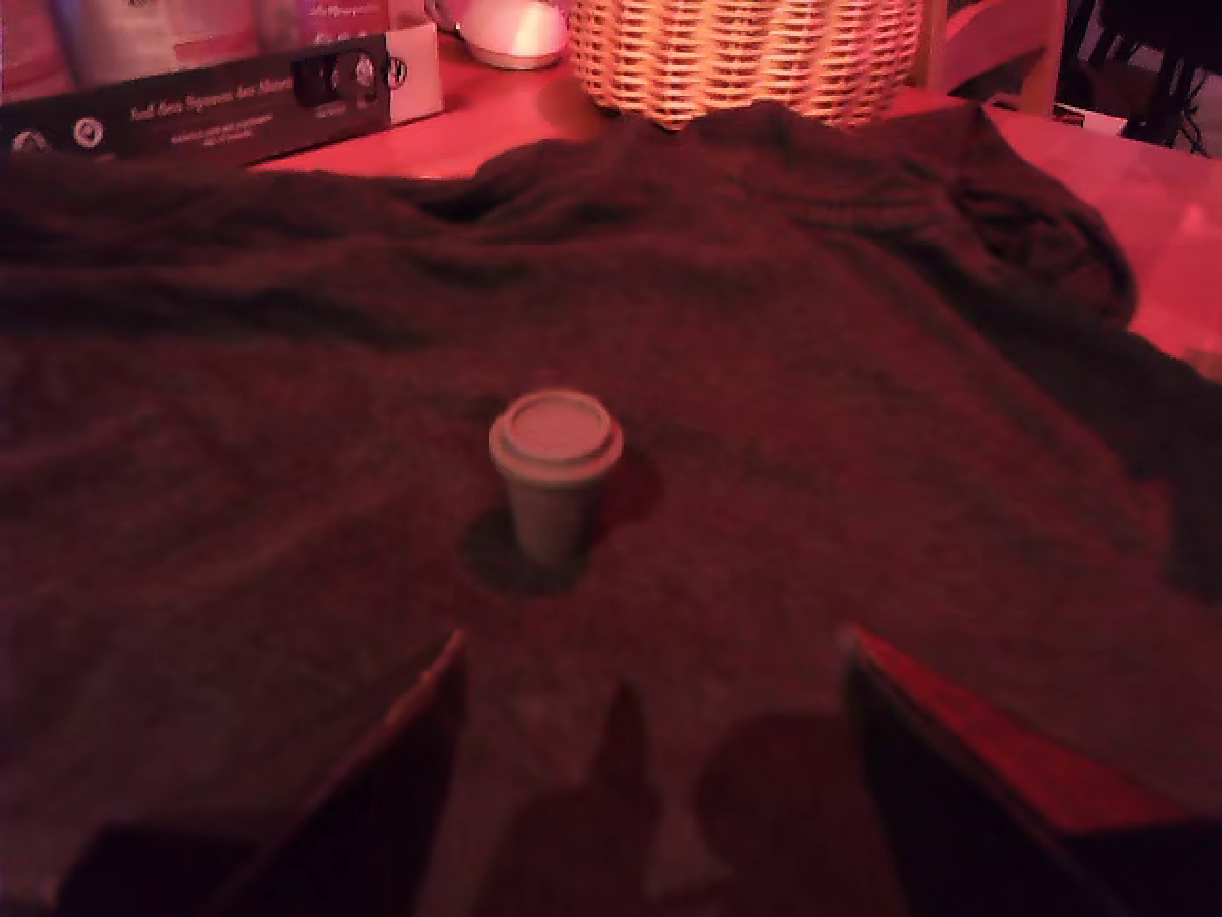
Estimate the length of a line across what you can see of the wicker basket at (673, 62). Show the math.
Actual span ≈ 21.2 cm
Endpoints: (573, 63), (911, 63)
Span in the image = 911 − 573 = 338 px
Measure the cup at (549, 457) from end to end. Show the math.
Actual span ≈ 4.4 cm
Endpoints: (517, 539), (575, 392)
Span in the image = √((575 − 517)² + (539 − 392)²) = 158 px
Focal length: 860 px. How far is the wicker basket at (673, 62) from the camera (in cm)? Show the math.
Distance = focal length × actual span / span in the image = 860 × 21.2 / 338 = 53.9 cm
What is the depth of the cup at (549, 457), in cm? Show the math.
Distance = focal length × actual span / span in the image = 860 × 4.4 / 158 = 23.9 cm
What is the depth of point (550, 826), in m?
0.181
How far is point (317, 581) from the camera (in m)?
0.228
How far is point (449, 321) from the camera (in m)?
0.324
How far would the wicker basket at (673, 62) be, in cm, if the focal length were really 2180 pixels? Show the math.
Distance = focal length × actual span / span in the image = 2180 × 21.2 / 338 = 136.7 cm
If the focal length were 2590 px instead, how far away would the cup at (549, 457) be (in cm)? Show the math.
Distance = focal length × actual span / span in the image = 2590 × 4.4 / 158 = 72.1 cm
